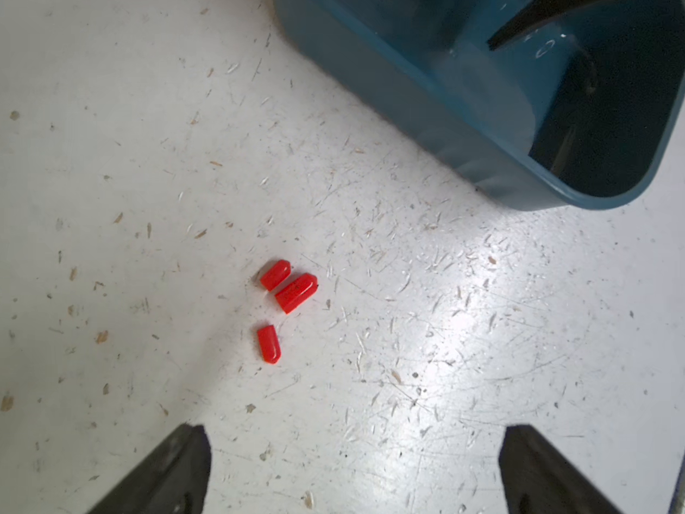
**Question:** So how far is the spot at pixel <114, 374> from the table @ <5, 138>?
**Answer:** 122 millimeters

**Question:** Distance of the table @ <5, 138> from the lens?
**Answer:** 184 millimeters

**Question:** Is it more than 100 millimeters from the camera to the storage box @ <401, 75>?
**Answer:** Yes

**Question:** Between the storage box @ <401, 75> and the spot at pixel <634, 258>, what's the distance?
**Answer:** 222 millimeters

